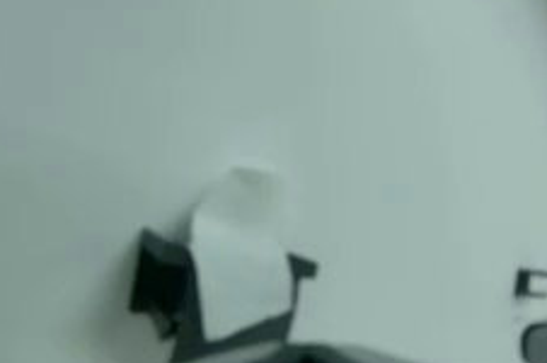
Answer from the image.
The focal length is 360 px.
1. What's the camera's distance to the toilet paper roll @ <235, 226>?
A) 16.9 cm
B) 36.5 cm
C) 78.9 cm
B) 36.5 cm
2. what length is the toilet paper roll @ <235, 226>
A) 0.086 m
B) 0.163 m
B) 0.163 m
